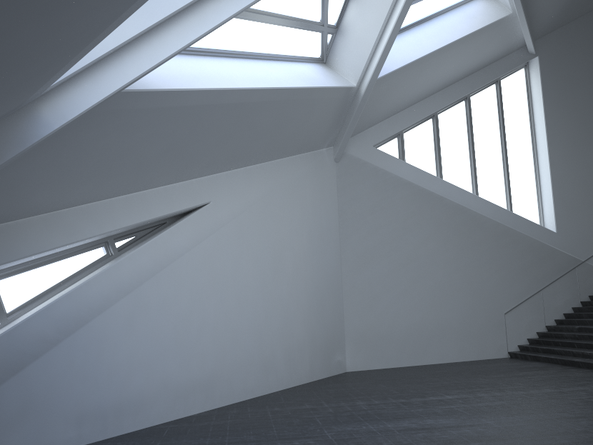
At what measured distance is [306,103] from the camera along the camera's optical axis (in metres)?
13.5

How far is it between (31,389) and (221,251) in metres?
4.60

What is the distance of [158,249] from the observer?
399 inches

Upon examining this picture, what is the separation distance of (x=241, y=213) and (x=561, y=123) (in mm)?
13038

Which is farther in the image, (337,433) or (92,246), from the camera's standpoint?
(92,246)

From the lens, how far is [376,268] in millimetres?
17162

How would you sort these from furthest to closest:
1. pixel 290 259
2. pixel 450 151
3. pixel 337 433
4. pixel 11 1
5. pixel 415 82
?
pixel 450 151 → pixel 415 82 → pixel 290 259 → pixel 337 433 → pixel 11 1

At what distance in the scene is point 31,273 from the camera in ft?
28.9

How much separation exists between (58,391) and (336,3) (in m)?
10.1

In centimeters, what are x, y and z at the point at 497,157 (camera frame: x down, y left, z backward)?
(-208, -644, -2006)

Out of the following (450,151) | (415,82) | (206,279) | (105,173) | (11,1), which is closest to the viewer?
(11,1)

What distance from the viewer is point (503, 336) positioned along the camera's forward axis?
60.2 ft

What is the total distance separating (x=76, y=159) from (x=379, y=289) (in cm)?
1047

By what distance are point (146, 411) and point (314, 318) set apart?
20.1ft

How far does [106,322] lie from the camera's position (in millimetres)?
8863

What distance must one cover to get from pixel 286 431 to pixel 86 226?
13.1 feet

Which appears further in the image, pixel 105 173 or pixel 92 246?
pixel 92 246

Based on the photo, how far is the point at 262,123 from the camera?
12333 mm

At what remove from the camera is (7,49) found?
3215 millimetres

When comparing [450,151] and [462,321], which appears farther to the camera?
[450,151]

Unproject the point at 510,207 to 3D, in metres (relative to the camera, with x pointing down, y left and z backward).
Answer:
(-0.47, -6.77, -19.81)

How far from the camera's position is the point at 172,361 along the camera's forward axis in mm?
10058

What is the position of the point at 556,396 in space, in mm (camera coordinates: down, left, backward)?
(2872, -4295, -10335)
